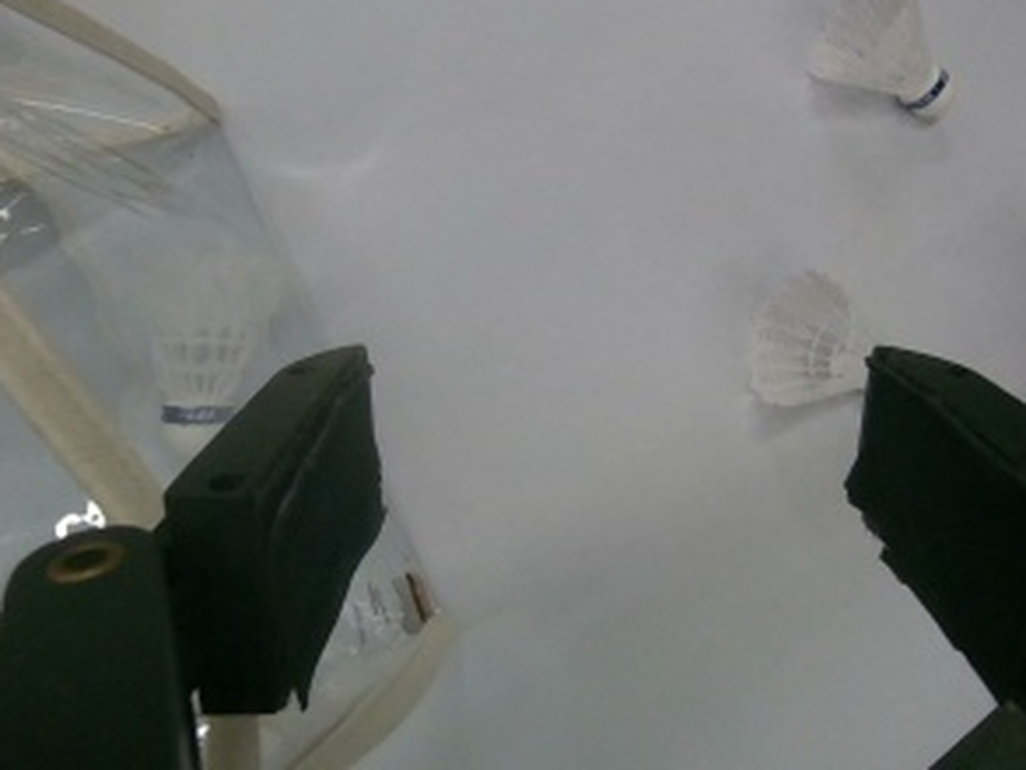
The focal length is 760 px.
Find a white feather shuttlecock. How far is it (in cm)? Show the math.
Position in the image: (810, 337)
Opposite edges: (812, 274), (812, 400)
Span in pixels = 400 - 274 = 126 px
Actual span ≈ 6.3 cm
Distance = focal length × actual span / span in pixels = 760 × 6.3 / 126 = 38.0 cm
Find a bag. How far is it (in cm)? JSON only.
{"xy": [50, 306], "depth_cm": 29.9}
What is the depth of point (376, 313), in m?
0.332
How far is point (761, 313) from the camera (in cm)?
38.0
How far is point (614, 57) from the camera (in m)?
0.398
